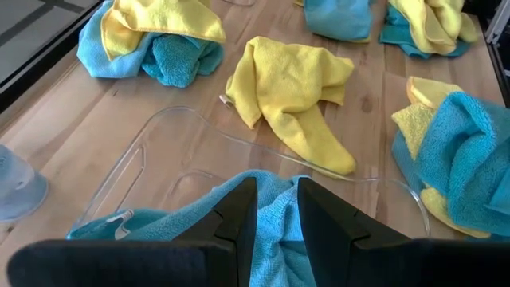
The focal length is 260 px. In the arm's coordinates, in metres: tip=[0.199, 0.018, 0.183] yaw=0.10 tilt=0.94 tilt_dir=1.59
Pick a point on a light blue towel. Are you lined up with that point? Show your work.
Light blue towel: pixel (280, 263)
Where the gripper would land if it went straight down: (246, 266)
Offset right in the picture ≈ 0.028 m
Offset up in the picture ≈ -0.005 m
Picture right, in the arm's axes = (cos(yaw), sin(yaw)) = (cos(0.10), sin(0.10)) = (0.995, 0.100)
Picture up, in the arm's axes = (-sin(yaw), cos(yaw)) = (-0.100, 0.995)
Move = offset right · picture right + offset up · picture up = 0.028 · (0.995, 0.100) + (-0.005) · (-0.100, 0.995) = (0.028, -0.002) m
New position = tip + move = (0.199, 0.018) + (0.028, -0.002) = (0.227, 0.016) m
Length of the move = √(0.028² + (-0.002)²) = 0.028 m
Lined up (within 0.02 m)? 0.028 ≥ 0.02, so no
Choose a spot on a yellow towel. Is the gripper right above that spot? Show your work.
Yellow towel: pixel (289, 76)
Where the gripper would land if it went straight down: (246, 266)
Offset right in the picture ≈ 0.054 m
Offset up in the picture ≈ 0.251 m
Picture right, in the arm's axes = (cos(yaw), sin(yaw)) = (cos(0.10), sin(0.10)) = (0.995, 0.100)
Picture up, in the arm's axes = (-sin(yaw), cos(yaw)) = (-0.100, 0.995)
Move = offset right · picture right + offset up · picture up = 0.054 · (0.995, 0.100) + 0.251 · (-0.100, 0.995) = (0.029, 0.255) m
New position = tip + move = (0.199, 0.018) + (0.029, 0.255) = (0.228, 0.273) m
Length of the move = √(0.029² + 0.255²) = 0.257 m
Lined up (within 0.02 m)? 0.257 ≥ 0.02, so no
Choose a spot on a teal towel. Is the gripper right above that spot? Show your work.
Teal towel: pixel (463, 158)
Where the gripper would land if it went straight down: (246, 266)
Offset right in the picture ≈ 0.249 m
Offset up in the picture ≈ 0.110 m
Picture right, in the arm's axes = (cos(yaw), sin(yaw)) = (cos(0.10), sin(0.10)) = (0.995, 0.100)
Picture up, in the arm's axes = (-sin(yaw), cos(yaw)) = (-0.100, 0.995)
Move = offset right · picture right + offset up · picture up = 0.249 · (0.995, 0.100) + 0.110 · (-0.100, 0.995) = (0.237, 0.134) m
New position = tip + move = (0.199, 0.018) + (0.237, 0.134) = (0.436, 0.152) m
Length of the move = √(0.237² + 0.134²) = 0.272 m
Lined up (within 0.02 m)? 0.272 ≥ 0.02, so no
